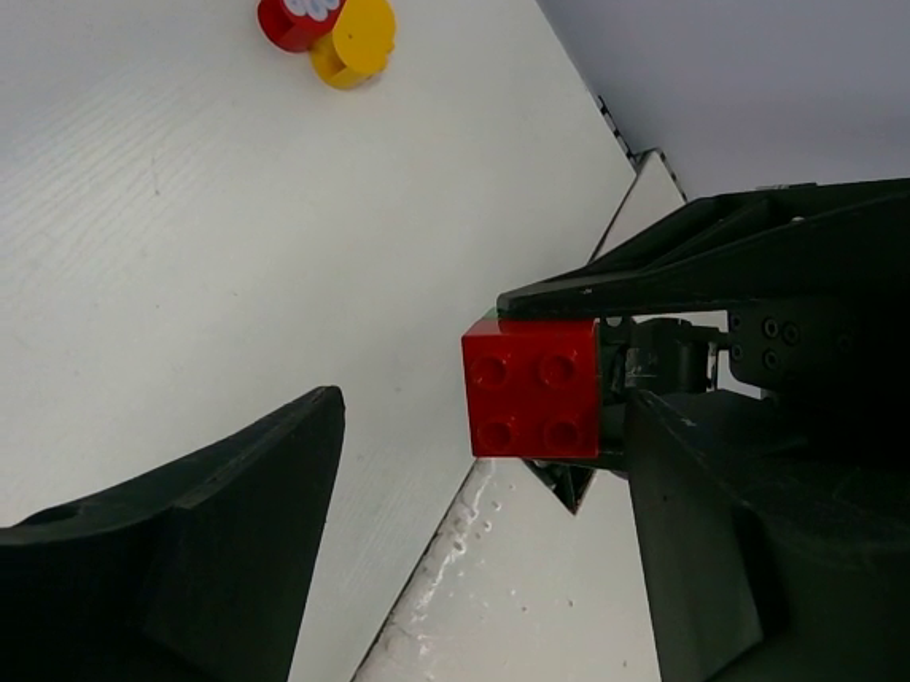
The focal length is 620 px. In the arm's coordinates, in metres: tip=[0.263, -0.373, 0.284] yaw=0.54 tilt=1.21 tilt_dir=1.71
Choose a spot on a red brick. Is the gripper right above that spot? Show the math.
Red brick: at (533, 388)
Where the gripper would land: (478, 401)
Error right in the image: about 0.009 m
Error up in the image: about 0.003 m
Image right, in the arm's axes = (cos(yaw), sin(yaw)) = (cos(0.54), sin(0.54)) = (0.858, 0.514)
Image up, in the arm's axes = (-sin(yaw), cos(yaw)) = (-0.514, 0.858)
Move = error right * image right + error up * image up = 0.009 * (0.858, 0.514) + 0.003 * (-0.514, 0.858) = (0.006, 0.007) m
Goal = tip + move = (0.263, -0.373) + (0.006, 0.007) = (0.269, -0.366) m
Distance to move = sqrt(0.006^2 + 0.007^2) = 0.009 m
Lined up (within 0.02 m)? 0.009 < 0.02, so yes
